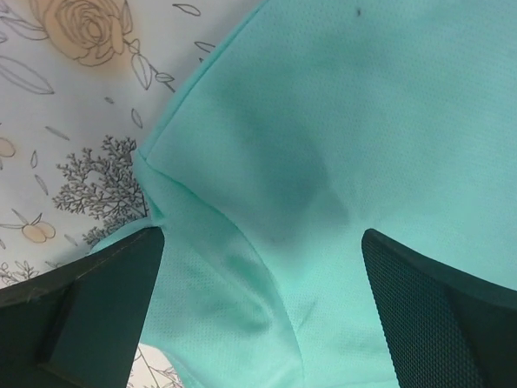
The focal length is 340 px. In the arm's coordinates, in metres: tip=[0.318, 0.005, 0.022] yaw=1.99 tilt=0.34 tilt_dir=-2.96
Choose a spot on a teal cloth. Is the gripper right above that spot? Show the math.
Teal cloth: pixel (382, 107)
Where the gripper would land: (257, 223)
Error right in the image ≈ 0.049 m
Error up in the image ≈ 0.054 m
Image right, in the arm's axes = (cos(yaw), sin(yaw)) = (cos(1.99), sin(1.99)) = (-0.407, 0.913)
Image up, in the arm's axes = (-sin(yaw), cos(yaw)) = (-0.913, -0.407)
Move = error right × image right + error up × image up = 0.049 × (-0.407, 0.913) + 0.054 × (-0.913, -0.407) = (-0.069, 0.023) m
Target = tip + move = (0.318, 0.005) + (-0.069, 0.023) = (0.249, 0.028) m
Length of the move = √((-0.069)² + 0.023²) = 0.073 m
Lined up (within 0.02 m)? 0.073 ≥ 0.02, so no
